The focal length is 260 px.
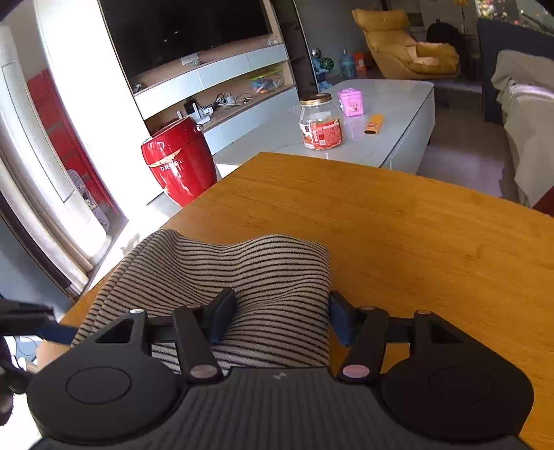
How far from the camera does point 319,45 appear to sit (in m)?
2.782

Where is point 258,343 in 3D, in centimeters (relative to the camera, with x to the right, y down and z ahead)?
(-0.9, 4.8, 10.9)

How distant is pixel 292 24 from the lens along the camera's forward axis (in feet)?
7.390

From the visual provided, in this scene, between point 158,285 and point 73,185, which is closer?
point 158,285

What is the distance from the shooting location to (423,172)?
1.188 meters

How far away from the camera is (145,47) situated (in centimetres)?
138.7

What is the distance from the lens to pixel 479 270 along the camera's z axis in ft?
0.565

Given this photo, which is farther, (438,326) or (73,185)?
(73,185)

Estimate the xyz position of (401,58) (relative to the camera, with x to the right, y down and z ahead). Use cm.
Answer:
(96.0, -138.9, 151.1)

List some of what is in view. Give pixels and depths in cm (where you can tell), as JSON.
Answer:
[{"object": "wooden table", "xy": [416, 242], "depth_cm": 21.8}, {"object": "red drum-shaped stool", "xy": [180, 159], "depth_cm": 88.1}, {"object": "glass jar", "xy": [320, 121]}, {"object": "white coffee table", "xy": [388, 114], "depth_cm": 78.2}, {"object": "pink tin", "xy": [350, 102], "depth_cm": 79.6}, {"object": "striped garment", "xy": [242, 270]}]

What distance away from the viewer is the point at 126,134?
1509 millimetres

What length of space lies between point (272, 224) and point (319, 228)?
0.056m

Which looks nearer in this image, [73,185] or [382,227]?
[382,227]

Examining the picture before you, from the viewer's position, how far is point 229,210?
13.63 inches

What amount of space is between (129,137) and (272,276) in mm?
1884

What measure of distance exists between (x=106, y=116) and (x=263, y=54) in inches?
64.13

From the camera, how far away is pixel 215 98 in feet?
7.287

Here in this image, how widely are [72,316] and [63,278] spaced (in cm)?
125.5
